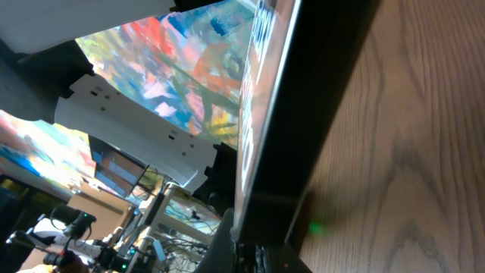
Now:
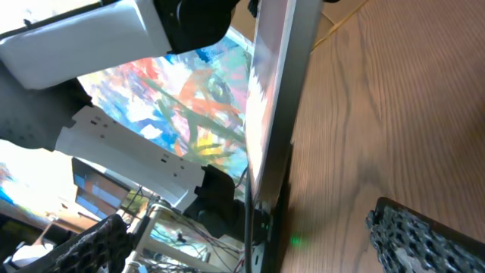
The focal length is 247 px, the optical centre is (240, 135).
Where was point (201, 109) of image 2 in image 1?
[216, 86]
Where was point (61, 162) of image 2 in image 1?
[79, 139]
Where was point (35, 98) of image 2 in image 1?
[29, 62]
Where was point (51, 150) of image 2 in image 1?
[51, 123]
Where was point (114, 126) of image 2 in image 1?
[117, 97]
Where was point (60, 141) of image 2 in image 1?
[58, 113]
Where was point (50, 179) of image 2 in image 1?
[71, 154]
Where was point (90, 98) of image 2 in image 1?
[91, 65]
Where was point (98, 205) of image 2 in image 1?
[116, 180]
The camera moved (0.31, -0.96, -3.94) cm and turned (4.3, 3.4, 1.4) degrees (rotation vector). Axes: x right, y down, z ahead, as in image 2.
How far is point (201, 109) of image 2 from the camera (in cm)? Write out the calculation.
In image 1: (216, 86)
Lens distortion: small
Without the rotation = (216, 86) rotated by (-4.3, -3.4, -1.4) degrees = (201, 105)
Parallax in y = 105 - 109 = -4 px, too small to triangulate
Depth: about 111.2 cm
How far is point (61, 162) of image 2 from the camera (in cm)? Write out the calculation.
In image 1: (79, 139)
Lens distortion: small
Without the rotation = (79, 139) rotated by (-4.3, -3.4, -1.4) degrees = (57, 162)
Parallax in x = 57 - 61 = -4 px, too small to triangulate
Depth: about 221.0 cm
